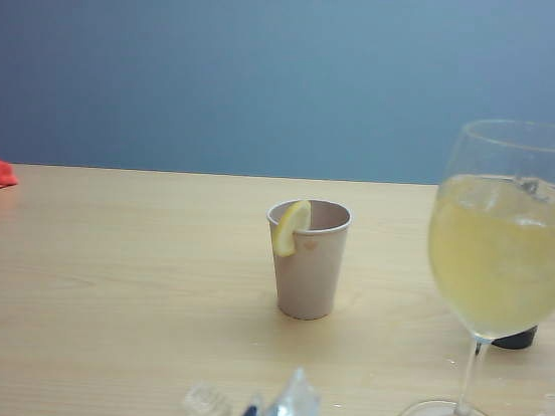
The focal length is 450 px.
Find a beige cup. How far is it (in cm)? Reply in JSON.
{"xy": [305, 273], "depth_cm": 38.7}
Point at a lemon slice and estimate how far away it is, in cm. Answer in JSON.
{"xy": [296, 218], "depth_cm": 35.9}
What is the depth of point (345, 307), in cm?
43.6
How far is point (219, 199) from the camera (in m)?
0.689
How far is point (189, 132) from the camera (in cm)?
77.7
